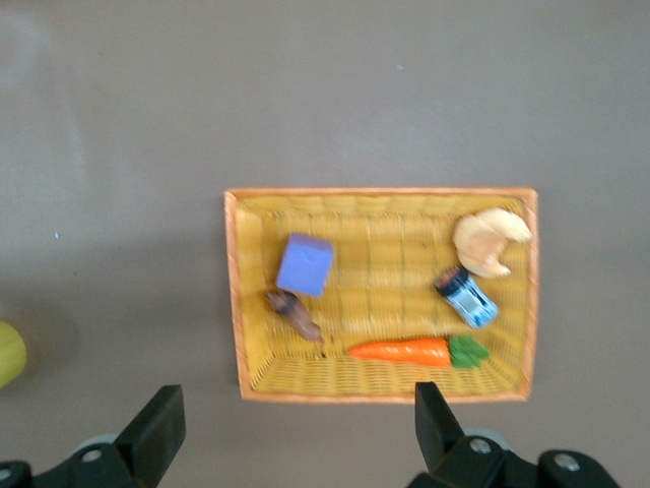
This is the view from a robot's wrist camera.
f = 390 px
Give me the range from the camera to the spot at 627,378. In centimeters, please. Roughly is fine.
59 cm
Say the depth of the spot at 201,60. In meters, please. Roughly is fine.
0.53 m
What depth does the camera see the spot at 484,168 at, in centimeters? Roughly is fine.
55 cm
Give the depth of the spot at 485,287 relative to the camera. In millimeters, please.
551 mm
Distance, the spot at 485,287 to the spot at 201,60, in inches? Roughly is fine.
20 in
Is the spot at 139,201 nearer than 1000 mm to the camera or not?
Yes
